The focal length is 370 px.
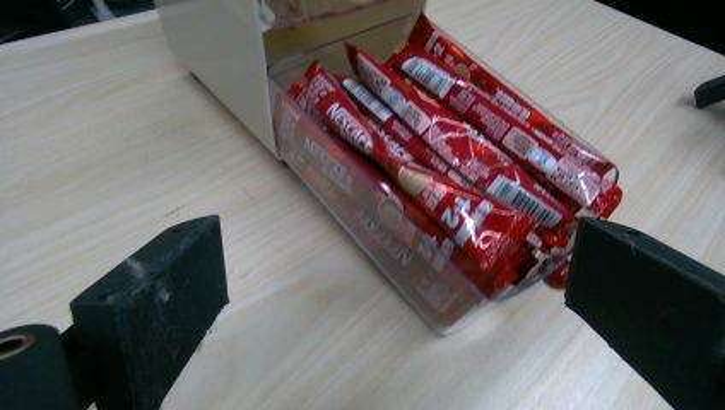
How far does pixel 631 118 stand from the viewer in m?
0.333

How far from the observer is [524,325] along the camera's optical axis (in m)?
0.203

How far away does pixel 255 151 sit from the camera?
0.267 metres

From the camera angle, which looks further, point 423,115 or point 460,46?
point 460,46

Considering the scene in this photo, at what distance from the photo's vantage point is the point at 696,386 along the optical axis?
63 millimetres

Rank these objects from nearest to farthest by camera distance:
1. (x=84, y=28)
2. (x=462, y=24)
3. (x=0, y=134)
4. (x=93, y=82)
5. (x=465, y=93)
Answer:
(x=465, y=93), (x=0, y=134), (x=93, y=82), (x=84, y=28), (x=462, y=24)

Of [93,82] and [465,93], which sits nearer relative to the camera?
[465,93]

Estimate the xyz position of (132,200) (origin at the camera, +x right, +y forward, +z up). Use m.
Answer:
(-0.145, 0.232, 0.003)

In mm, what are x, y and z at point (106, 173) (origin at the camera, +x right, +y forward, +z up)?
(-169, 243, 21)

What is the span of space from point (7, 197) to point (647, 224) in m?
0.418

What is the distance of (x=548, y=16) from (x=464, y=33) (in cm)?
12.8

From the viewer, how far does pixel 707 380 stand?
0.200 ft

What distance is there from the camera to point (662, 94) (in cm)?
36.1

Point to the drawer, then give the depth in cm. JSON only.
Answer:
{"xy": [402, 257], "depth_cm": 18.8}

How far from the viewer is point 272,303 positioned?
0.199 m

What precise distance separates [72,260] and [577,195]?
27.2cm

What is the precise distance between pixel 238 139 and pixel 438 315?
187mm

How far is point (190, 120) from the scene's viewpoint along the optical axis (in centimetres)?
28.1
